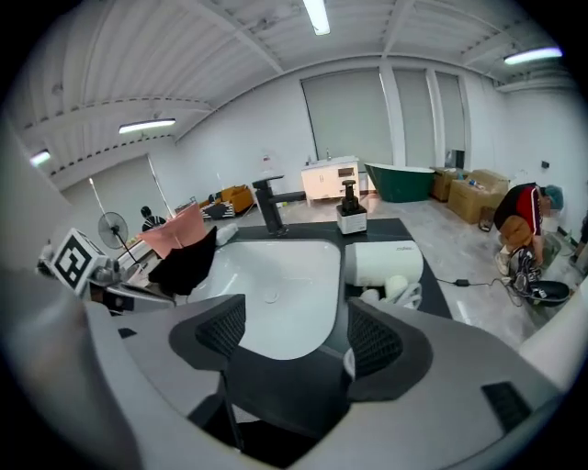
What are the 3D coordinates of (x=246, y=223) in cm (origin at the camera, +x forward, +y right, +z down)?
(271.7, -97.6, -12.5)

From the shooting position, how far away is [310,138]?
2.485 m

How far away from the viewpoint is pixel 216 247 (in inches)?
18.57

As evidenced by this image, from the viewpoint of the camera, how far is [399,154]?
2.105 m

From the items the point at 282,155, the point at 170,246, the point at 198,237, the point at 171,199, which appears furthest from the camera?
the point at 171,199

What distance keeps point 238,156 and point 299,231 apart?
3448 millimetres

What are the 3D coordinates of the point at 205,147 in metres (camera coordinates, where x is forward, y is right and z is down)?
(3.107, -2.459, -2.256)

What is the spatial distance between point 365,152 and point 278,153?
1780 millimetres

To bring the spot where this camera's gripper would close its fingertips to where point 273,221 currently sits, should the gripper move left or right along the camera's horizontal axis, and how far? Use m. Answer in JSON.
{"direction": "left", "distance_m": 0.064}

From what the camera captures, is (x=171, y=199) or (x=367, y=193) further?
(x=171, y=199)

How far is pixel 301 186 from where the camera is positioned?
3.026 m

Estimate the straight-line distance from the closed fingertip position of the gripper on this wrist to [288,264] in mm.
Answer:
242

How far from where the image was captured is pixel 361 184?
259.9 centimetres

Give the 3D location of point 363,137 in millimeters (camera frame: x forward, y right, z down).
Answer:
(2248, 1310, -1784)

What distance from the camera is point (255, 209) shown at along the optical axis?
10.795ft

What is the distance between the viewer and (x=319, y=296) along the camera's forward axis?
24.9 centimetres

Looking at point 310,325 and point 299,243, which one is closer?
point 310,325

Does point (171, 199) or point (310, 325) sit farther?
point (171, 199)

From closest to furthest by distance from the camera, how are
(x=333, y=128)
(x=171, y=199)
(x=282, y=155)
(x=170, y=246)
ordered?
1. (x=170, y=246)
2. (x=333, y=128)
3. (x=282, y=155)
4. (x=171, y=199)

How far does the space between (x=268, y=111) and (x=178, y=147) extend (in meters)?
3.291

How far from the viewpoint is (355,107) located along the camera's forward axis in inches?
78.83

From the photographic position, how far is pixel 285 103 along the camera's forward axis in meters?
2.218

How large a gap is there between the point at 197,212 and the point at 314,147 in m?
2.415

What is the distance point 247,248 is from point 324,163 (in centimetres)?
236.0

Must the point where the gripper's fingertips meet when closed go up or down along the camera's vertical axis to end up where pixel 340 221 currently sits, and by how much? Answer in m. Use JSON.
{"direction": "up", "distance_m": 0.075}

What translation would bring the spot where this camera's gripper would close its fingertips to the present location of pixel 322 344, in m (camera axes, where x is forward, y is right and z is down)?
(0.060, 0.045, 0.113)

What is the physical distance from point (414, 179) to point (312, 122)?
2131 millimetres
